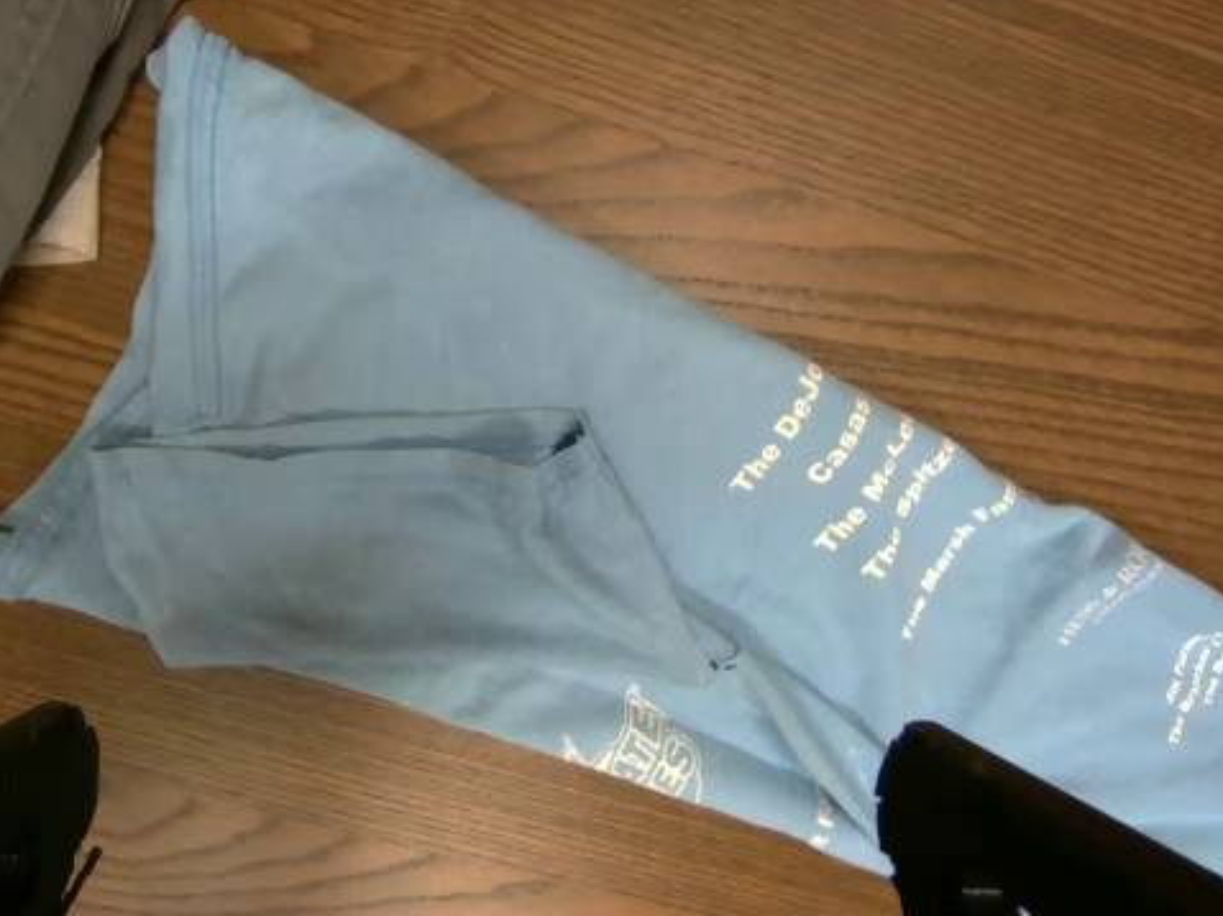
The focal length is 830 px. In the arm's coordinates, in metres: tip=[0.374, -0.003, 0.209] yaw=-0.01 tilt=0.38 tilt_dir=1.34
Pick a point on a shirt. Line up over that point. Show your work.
Shirt: pixel (441, 507)
Going straight down, the gripper lands at: (442, 501)
Error right in the picture ≈ -0.001 m
Error up in the picture ≈ -0.002 m
Picture right, in the arm's axes = (cos(yaw), sin(yaw)) = (cos(-0.01), sin(-0.01)) = (1.000, -0.010)
Picture up, in the arm's axes = (-sin(yaw), cos(yaw)) = (0.010, 1.000)
Move = error right × picture right + error up × picture up = -0.001 × (1.000, -0.010) + (-0.002) × (0.010, 1.000) = (-0.001, -0.002) m
Goal = tip + move = (0.374, -0.003) + (-0.001, -0.002) = (0.373, -0.005) m
Distance to move = √((-0.001)² + (-0.002)²) = 0.002 m
Lined up already (within 0.02 m)? 0.002 < 0.02, so yes
